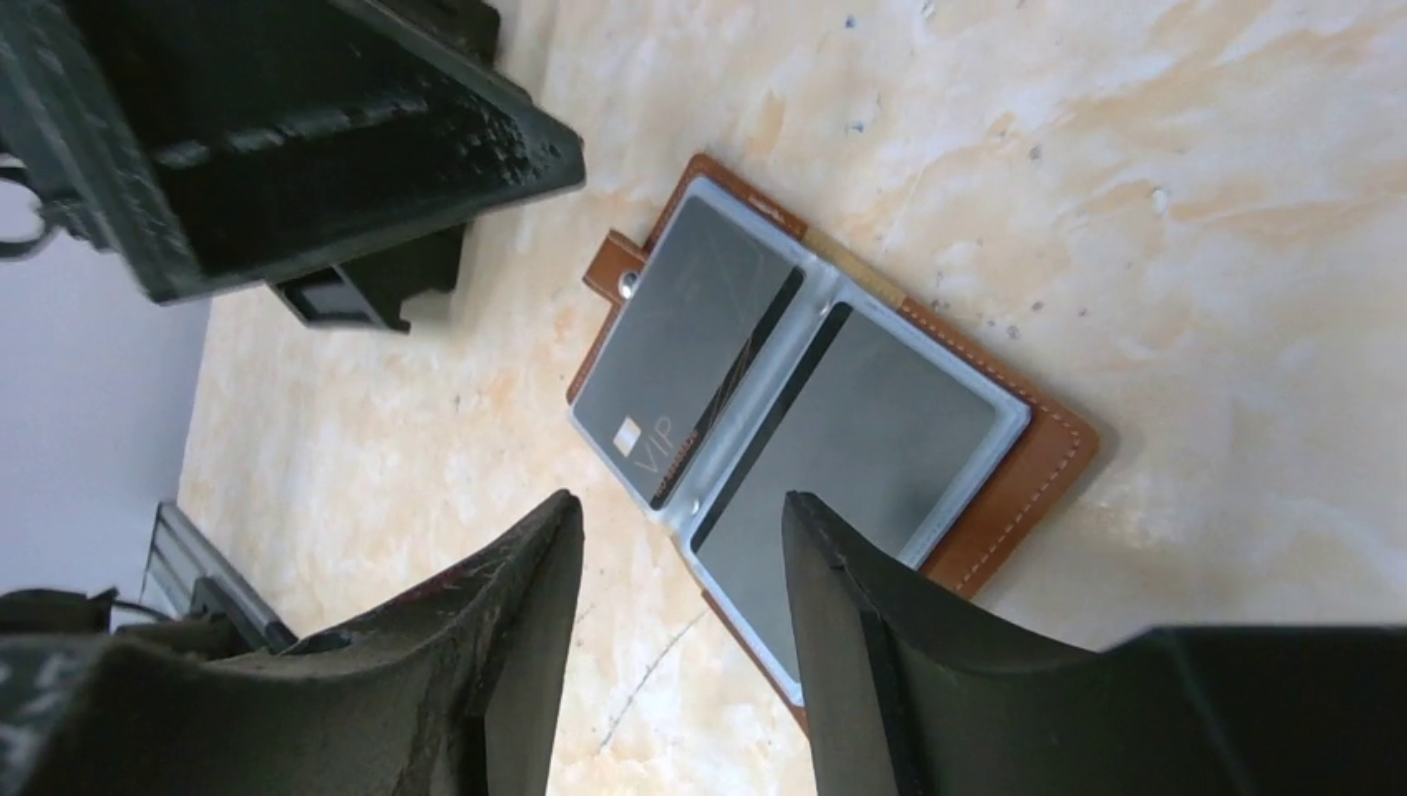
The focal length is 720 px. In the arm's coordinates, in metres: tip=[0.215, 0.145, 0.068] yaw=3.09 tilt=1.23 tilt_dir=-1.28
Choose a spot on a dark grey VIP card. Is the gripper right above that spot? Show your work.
Dark grey VIP card: at (715, 289)
Going straight down, the gripper lands at: (842, 516)
Offset right in the picture ~ -0.031 m
Offset up in the picture ~ 0.068 m
Picture right, in the arm's axes = (cos(yaw), sin(yaw)) = (cos(3.09), sin(3.09)) = (-0.999, 0.052)
Picture up, in the arm's axes = (-sin(yaw), cos(yaw)) = (-0.052, -0.999)
Move = offset right * picture right + offset up * picture up = -0.031 * (-0.999, 0.052) + 0.068 * (-0.052, -0.999) = (0.027, -0.070) m
New position = tip + move = (0.215, 0.145) + (0.027, -0.070) = (0.242, 0.075) m
Length of the move = sqrt(0.027**2 + (-0.070)**2) = 0.075 m
Lined up (within 0.02 m)? 0.075 >= 0.02, so no
